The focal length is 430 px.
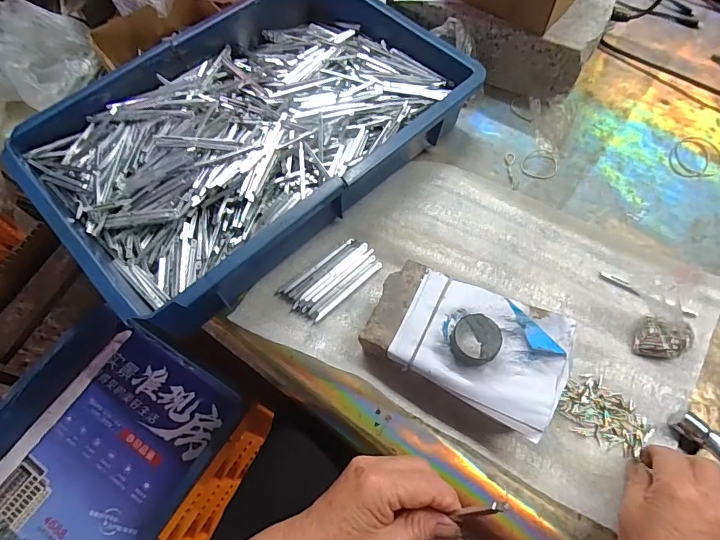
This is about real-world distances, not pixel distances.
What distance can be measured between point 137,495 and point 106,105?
0.494 meters

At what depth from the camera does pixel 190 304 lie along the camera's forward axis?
34.9 centimetres

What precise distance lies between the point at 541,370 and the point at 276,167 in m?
0.313

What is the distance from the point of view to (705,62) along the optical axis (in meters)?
0.540

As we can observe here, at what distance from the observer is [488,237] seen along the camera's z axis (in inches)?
17.33

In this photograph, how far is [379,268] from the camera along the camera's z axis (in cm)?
44.1

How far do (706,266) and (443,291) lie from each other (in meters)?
0.282

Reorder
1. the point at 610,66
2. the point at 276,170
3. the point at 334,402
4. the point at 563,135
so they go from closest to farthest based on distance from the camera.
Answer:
the point at 334,402
the point at 276,170
the point at 563,135
the point at 610,66

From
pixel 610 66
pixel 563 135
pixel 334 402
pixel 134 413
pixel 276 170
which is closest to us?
pixel 334 402

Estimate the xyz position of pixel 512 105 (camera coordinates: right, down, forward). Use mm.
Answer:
(188, -201, 532)

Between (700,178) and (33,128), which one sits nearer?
(33,128)

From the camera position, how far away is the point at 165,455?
23.85 inches

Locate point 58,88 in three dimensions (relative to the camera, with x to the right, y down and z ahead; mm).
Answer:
(-378, -227, 548)

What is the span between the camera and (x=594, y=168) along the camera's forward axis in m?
0.485

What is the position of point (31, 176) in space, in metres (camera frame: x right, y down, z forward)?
(-0.310, -0.088, 0.411)

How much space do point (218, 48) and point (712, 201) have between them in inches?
22.71

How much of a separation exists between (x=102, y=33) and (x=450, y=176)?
0.438 meters

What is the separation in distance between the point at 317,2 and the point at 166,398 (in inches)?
23.04

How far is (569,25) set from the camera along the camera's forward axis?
1.562 ft

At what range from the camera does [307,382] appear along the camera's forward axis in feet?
1.337

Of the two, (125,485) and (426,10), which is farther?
(125,485)

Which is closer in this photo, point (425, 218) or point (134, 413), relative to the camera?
point (425, 218)

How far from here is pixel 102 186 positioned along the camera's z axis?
16.78 inches
